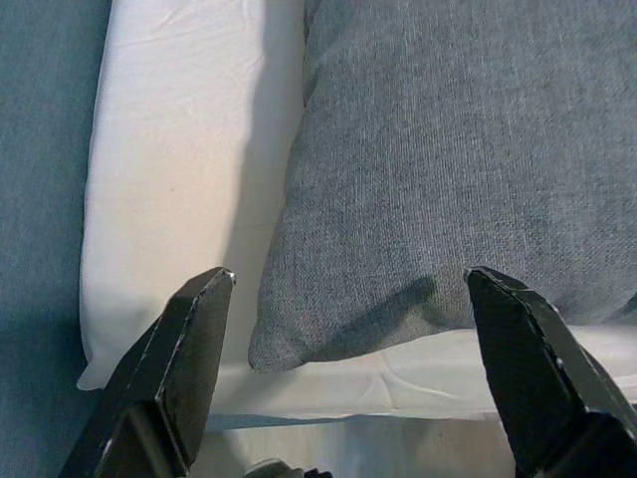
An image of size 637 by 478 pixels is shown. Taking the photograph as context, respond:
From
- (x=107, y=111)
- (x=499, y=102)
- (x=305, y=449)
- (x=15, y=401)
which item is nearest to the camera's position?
(x=499, y=102)

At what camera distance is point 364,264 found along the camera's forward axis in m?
0.15

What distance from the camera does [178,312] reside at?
0.275 ft

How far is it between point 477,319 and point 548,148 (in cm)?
6.2

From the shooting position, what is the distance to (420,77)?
5.92 inches

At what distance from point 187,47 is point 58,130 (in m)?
0.12

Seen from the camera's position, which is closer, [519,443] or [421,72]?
[519,443]

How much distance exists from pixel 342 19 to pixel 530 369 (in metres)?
0.18

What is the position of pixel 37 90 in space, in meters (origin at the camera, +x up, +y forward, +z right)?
(0.084, 0.237, -0.168)

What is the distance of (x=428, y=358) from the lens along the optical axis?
0.635 feet

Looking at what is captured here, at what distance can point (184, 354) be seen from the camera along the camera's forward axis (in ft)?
0.25

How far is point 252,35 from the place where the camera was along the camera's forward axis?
329 millimetres

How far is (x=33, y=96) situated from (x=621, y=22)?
0.29m

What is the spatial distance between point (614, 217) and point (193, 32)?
1.075 feet

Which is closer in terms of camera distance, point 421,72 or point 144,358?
point 144,358

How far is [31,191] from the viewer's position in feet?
0.74

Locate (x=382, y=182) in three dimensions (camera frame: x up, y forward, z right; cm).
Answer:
(1.8, 14.6, 2.2)

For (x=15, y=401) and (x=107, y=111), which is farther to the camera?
(x=107, y=111)

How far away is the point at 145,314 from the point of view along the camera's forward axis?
0.22m

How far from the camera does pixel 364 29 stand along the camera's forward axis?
0.18 metres

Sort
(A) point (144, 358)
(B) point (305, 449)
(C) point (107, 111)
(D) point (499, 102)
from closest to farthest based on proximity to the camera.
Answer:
(A) point (144, 358), (D) point (499, 102), (C) point (107, 111), (B) point (305, 449)

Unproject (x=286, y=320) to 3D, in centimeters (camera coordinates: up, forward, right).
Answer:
(-3.6, 16.5, -1.4)

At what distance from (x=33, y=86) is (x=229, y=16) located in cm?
17.1
